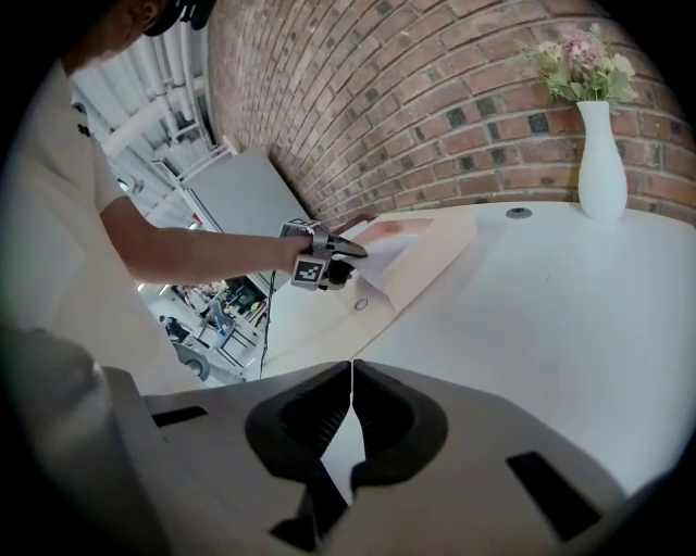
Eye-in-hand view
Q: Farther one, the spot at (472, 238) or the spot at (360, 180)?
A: the spot at (360, 180)
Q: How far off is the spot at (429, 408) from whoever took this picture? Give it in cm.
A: 5.1cm
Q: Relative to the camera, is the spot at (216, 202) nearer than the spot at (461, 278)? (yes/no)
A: no
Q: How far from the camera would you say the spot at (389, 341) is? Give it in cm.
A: 23.7cm
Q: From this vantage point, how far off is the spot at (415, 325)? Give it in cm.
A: 23.2cm
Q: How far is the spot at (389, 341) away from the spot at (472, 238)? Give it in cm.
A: 27.3cm
